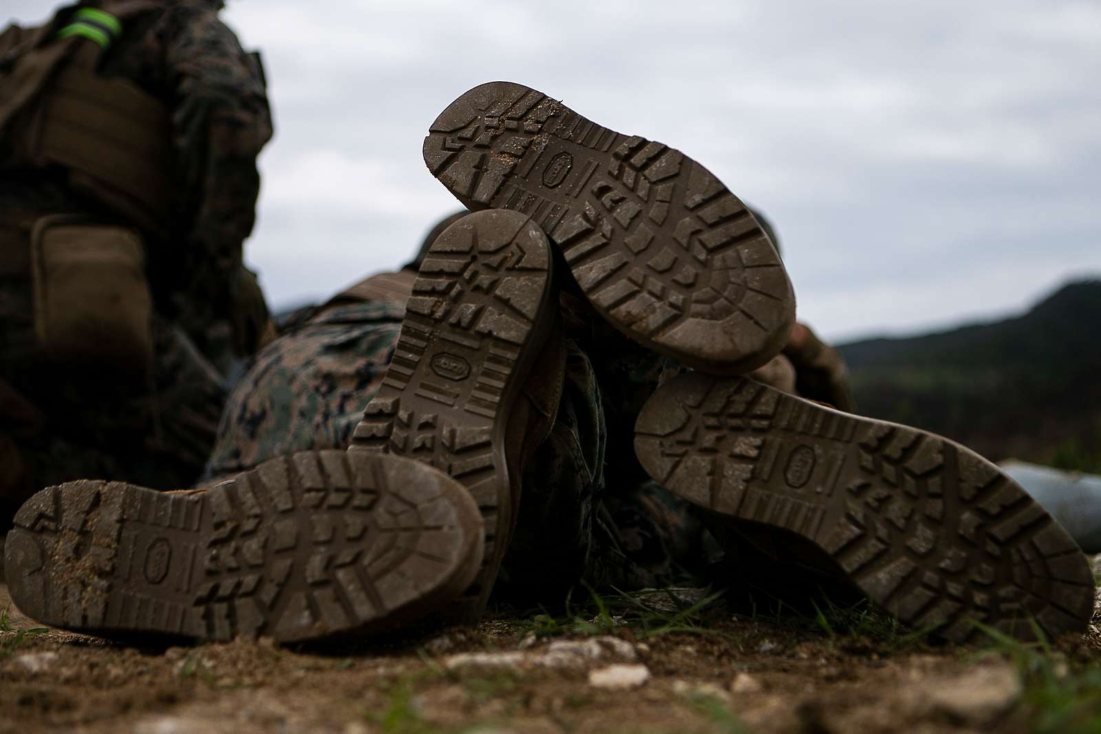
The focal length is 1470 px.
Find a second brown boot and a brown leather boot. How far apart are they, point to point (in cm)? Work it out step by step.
Second brown boot: pixel (468, 369), depth ≈ 100.9 cm
Brown leather boot: pixel (870, 506), depth ≈ 94.0 cm
Gap across the image ≈ 27.5 cm
Depth gap = 100.9 − 94.0 = 6.9 cm
Straight-line distance = √(gap across the image² + depth gap²) = √(27.5² + 6.9²) = 28.4 cm
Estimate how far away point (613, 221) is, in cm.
101.6
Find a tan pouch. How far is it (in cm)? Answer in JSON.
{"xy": [91, 294], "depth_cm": 175.1}
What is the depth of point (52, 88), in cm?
180.7
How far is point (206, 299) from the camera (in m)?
2.015
